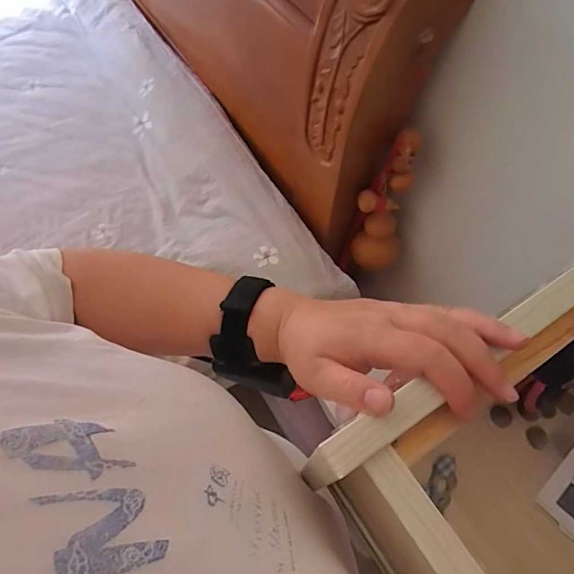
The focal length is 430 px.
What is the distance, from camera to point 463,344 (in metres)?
0.240

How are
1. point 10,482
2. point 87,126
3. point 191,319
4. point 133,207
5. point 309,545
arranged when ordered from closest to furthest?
point 10,482
point 309,545
point 191,319
point 133,207
point 87,126

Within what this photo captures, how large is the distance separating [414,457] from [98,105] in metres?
1.221

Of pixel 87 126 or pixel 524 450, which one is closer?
pixel 524 450

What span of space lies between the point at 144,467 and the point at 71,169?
3.425 ft

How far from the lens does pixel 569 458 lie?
0.361 m

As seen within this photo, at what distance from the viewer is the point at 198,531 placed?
0.647ft

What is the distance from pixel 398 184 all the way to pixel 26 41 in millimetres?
1154

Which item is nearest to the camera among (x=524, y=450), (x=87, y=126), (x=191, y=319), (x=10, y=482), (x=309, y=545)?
(x=10, y=482)

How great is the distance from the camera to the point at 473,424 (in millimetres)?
373

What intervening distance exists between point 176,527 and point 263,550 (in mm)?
45

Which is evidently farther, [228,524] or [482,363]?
[482,363]

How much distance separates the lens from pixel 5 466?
16.9 centimetres

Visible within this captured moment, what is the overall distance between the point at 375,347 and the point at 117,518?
15.5 cm

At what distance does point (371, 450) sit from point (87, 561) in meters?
0.136

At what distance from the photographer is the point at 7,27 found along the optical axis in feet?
3.967

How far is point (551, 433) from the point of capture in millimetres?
372

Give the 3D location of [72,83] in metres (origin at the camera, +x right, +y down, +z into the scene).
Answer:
(-0.603, -0.570, 1.205)

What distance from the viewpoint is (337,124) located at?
2.143ft

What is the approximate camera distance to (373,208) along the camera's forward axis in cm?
79.8

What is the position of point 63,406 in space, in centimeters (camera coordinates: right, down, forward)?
(-10.8, 5.8, 20.8)

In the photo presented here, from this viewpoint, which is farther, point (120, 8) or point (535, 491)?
point (120, 8)

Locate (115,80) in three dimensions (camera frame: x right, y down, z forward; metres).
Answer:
(-0.472, -0.566, 1.181)
